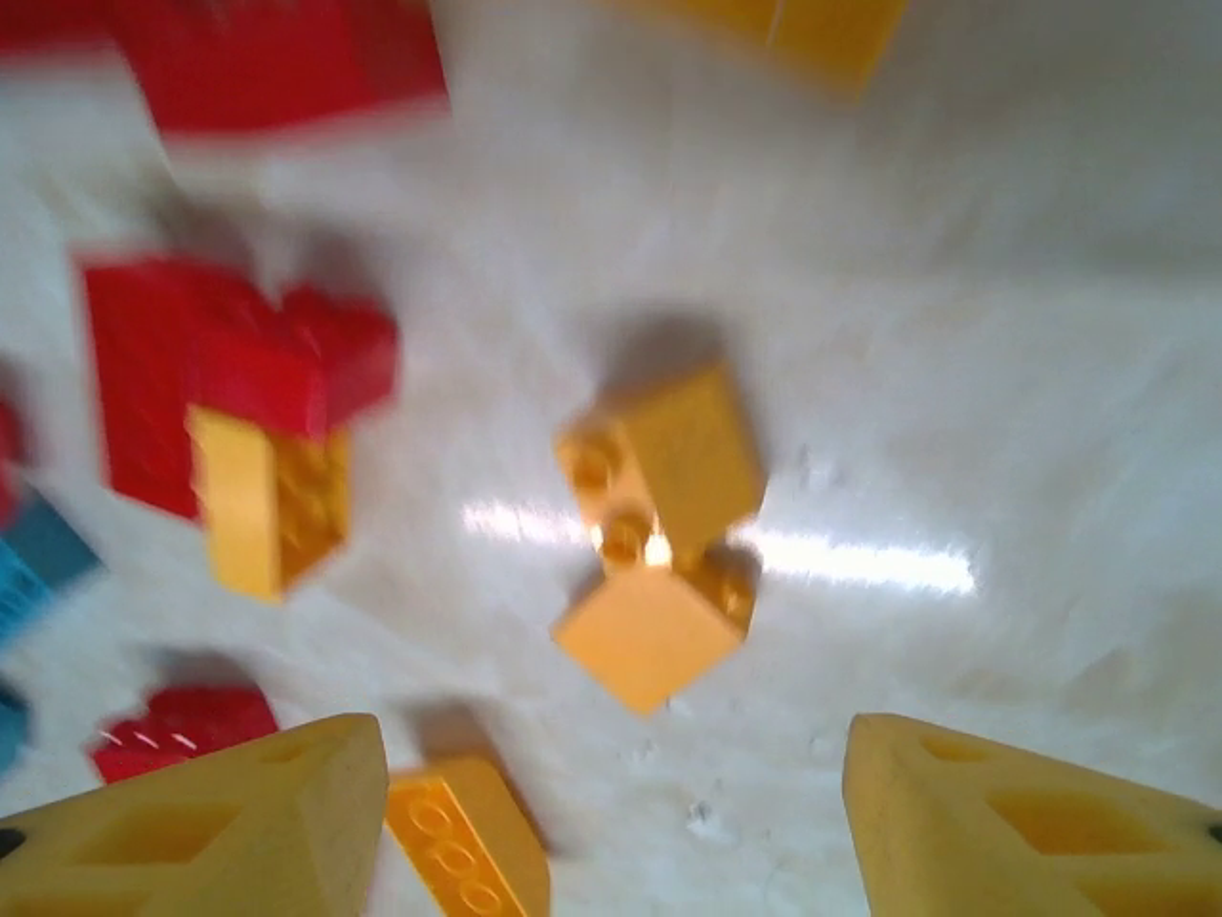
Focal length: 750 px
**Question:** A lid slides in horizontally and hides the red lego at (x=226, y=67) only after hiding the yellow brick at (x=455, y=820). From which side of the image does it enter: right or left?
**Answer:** right

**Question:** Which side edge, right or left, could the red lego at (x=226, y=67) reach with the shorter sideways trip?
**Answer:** left

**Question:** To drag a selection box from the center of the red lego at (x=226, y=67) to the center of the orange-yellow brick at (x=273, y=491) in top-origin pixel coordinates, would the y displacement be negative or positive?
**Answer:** positive

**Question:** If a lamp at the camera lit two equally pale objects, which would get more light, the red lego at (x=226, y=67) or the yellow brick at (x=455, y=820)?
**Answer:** the red lego

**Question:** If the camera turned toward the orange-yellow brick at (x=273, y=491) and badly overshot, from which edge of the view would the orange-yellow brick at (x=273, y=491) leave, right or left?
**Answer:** right

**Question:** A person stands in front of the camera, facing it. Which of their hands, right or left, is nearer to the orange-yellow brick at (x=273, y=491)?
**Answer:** right

